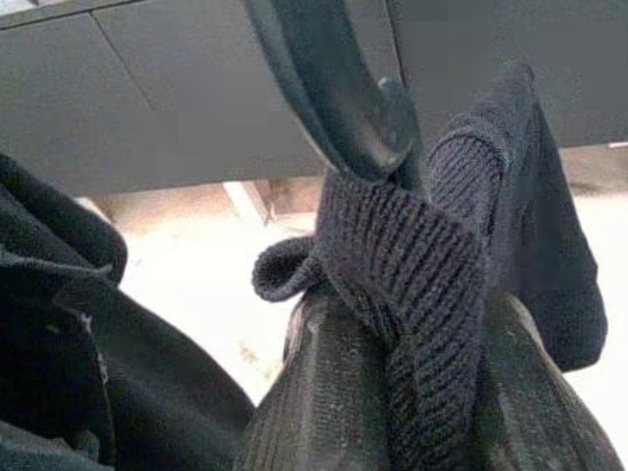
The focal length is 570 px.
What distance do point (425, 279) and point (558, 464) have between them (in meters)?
0.023

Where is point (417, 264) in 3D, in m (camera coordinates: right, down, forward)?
(0.011, 0.003, 0.059)

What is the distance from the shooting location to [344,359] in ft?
0.207

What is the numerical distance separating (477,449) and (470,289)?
0.017 meters

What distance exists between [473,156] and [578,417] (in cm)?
4.7

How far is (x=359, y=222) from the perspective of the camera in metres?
0.062

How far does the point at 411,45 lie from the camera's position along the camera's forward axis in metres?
0.657

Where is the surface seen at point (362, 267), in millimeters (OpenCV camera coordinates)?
(6, 4, 63)

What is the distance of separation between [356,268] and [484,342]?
17 mm

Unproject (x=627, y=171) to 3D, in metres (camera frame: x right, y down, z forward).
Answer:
(0.538, -0.111, 0.931)

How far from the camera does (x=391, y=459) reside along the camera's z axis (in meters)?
0.059

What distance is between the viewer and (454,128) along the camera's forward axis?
0.099 m

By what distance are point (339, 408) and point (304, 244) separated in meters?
0.032

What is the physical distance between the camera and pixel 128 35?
0.754 meters

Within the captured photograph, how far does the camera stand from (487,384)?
0.060m

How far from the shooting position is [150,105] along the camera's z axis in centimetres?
84.1

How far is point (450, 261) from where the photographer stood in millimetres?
58
